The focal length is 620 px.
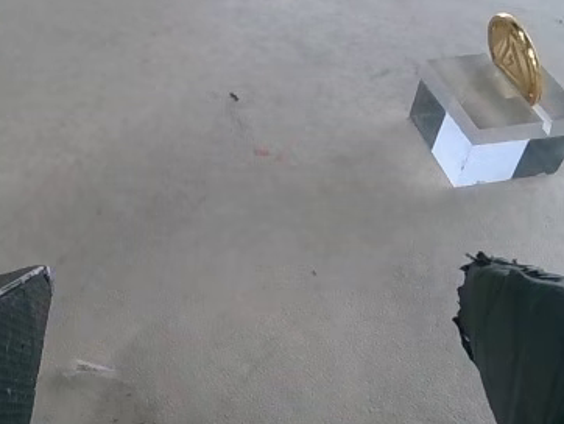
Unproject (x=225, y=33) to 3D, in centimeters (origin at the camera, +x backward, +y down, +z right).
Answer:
(-20.5, -5.9, -1.9)

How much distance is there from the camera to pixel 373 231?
148 mm

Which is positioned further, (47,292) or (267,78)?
(267,78)

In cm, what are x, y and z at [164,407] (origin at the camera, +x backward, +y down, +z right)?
(-10.7, 3.5, -2.1)

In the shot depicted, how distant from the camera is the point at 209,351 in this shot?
0.384 feet

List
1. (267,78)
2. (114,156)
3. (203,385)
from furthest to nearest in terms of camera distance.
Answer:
(267,78) > (114,156) > (203,385)

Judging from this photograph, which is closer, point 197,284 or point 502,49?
point 197,284

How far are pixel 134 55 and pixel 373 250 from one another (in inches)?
3.90

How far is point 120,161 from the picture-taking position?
154 millimetres

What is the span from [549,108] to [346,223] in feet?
0.20

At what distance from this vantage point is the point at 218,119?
0.17 metres

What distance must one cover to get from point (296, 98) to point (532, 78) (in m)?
0.06

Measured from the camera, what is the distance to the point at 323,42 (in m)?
0.21

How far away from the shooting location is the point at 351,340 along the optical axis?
12.4 cm

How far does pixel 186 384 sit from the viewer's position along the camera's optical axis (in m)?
0.11

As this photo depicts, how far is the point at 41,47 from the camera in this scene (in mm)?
186

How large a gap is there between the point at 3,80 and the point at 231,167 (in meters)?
0.08

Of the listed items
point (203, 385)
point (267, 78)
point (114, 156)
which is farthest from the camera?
point (267, 78)

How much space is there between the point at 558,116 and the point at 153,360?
118 millimetres

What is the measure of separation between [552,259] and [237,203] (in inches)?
2.89

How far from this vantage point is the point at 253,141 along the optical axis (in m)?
0.17

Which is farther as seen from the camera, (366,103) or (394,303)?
(366,103)

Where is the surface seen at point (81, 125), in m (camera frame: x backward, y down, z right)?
(-0.163, -0.024, -0.055)
